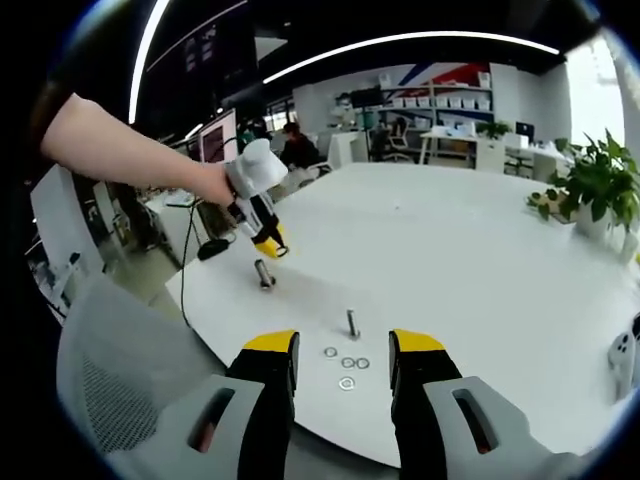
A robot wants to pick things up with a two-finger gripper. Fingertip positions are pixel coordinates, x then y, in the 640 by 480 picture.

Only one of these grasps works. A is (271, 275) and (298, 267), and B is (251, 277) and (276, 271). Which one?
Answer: B

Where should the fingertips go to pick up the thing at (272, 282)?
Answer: [[253, 274], [275, 273]]

